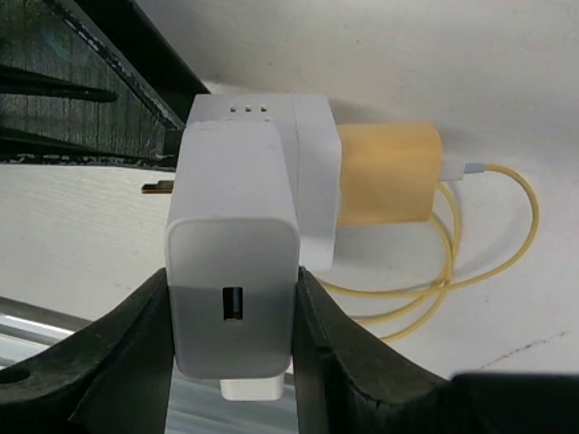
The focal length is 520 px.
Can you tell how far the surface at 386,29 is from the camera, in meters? approximately 0.272 m
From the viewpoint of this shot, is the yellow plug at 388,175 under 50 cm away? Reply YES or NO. YES
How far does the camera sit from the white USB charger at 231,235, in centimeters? approximately 11.9 cm
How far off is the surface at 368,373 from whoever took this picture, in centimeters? approximately 7.9 cm
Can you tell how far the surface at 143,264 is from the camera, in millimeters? approximately 331 mm
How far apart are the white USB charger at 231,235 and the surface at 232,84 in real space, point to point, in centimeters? approximately 18.4 cm
